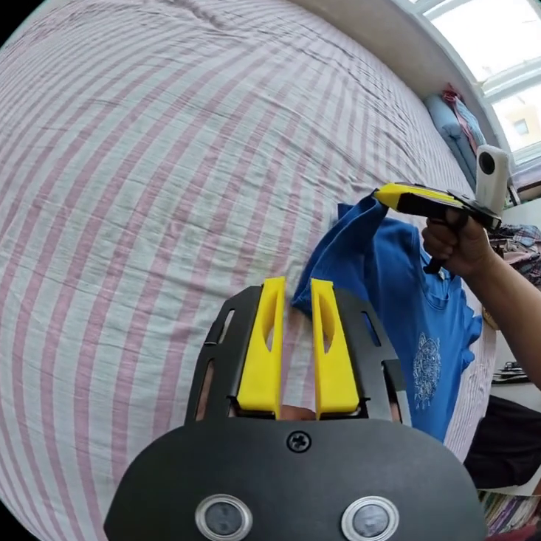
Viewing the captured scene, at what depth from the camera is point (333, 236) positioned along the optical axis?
23.2 centimetres

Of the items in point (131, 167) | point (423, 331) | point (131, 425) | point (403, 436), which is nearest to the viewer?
point (403, 436)

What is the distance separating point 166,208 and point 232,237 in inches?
2.75

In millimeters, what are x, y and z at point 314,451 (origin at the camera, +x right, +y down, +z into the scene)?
(10, 47, 40)

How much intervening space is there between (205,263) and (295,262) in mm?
97

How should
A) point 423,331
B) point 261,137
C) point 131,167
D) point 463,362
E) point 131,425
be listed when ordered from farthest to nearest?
point 463,362 → point 423,331 → point 261,137 → point 131,167 → point 131,425

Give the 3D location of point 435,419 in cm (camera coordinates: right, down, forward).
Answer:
(36.8, 33.8, 29.4)

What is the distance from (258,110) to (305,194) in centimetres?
14.4

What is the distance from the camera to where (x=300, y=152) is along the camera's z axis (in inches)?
10.51

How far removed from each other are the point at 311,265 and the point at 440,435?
22.54 inches

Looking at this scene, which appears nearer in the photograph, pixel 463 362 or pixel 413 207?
pixel 413 207

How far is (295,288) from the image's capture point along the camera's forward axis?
8.75 inches

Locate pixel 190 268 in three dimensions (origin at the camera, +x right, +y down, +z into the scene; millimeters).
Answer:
(-72, -3, 181)

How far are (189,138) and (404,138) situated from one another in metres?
0.574

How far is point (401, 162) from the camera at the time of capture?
0.397 m

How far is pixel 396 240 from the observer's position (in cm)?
30.9

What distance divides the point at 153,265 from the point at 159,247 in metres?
0.017

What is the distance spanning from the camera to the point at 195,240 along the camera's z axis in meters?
0.188

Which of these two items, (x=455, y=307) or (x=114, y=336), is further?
(x=455, y=307)

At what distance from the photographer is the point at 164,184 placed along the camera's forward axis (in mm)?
181

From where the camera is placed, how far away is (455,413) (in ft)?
1.169

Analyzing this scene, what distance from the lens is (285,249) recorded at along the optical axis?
0.742 ft

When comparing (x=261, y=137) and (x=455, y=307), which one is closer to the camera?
(x=261, y=137)
